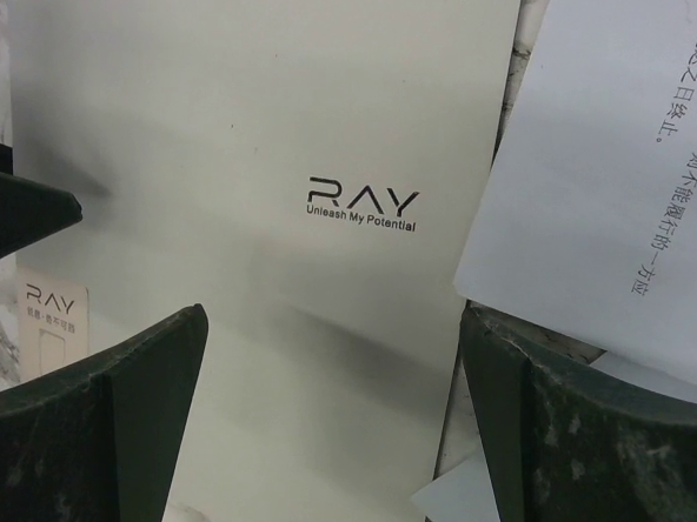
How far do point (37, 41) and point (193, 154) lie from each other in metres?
0.107

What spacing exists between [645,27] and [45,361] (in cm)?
29.5

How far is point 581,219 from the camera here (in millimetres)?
128

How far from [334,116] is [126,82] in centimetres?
9.9

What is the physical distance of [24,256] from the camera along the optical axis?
0.240m

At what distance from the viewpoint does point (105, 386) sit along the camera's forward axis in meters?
0.089

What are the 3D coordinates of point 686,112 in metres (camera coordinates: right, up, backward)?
(0.085, 0.037, -0.114)

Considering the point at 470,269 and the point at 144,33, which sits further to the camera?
the point at 144,33

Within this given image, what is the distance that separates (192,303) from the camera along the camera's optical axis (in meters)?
0.195

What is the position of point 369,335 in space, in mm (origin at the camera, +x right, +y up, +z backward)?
(7, -26, -163)

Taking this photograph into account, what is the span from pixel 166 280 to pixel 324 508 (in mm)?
115

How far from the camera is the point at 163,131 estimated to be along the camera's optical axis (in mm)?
187

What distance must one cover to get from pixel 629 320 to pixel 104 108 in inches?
8.45

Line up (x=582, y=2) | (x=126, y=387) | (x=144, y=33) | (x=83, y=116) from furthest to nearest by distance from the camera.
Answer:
(x=83, y=116)
(x=144, y=33)
(x=582, y=2)
(x=126, y=387)

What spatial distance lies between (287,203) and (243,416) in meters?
0.093

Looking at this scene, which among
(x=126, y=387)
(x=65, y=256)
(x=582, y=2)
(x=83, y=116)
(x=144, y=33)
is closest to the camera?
(x=126, y=387)

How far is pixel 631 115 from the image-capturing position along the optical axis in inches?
4.69

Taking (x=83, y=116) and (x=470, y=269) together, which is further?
(x=83, y=116)

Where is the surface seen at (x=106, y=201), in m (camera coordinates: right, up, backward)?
(-0.110, 0.027, -0.207)

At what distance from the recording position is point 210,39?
172mm

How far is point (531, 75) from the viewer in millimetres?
128

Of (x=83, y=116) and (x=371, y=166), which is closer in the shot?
(x=371, y=166)

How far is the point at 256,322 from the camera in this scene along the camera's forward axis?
0.601 feet
